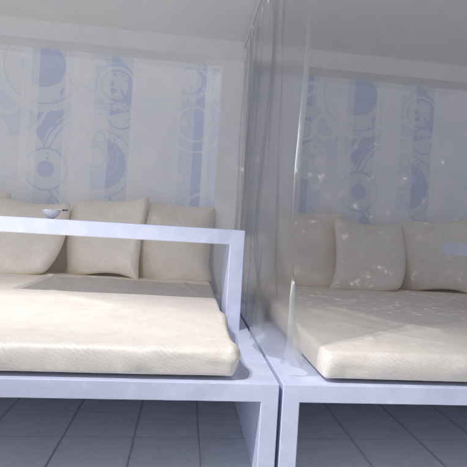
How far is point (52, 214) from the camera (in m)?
2.53
